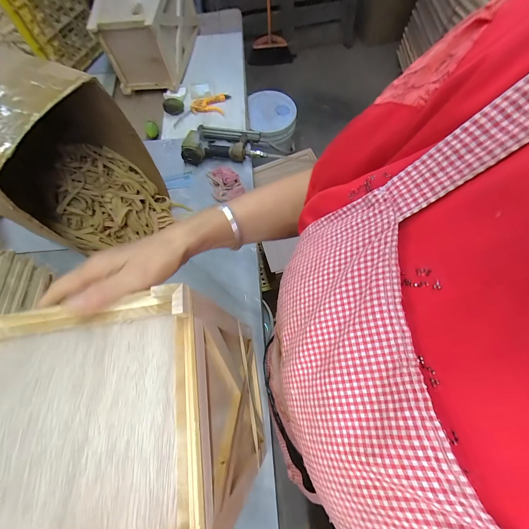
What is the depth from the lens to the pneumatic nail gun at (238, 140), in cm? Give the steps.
Opposite edges: (187, 134), (260, 142)
Physical size across the view ≈ 23.9 cm
Size in the image = √((260 − 187)² + (142 − 134)²) = 73 px
Focal length ≈ 260 px
Distance from the camera = focal length × physical size ÷ size in the image = 260 × 23.9 ÷ 73 = 85.1 cm
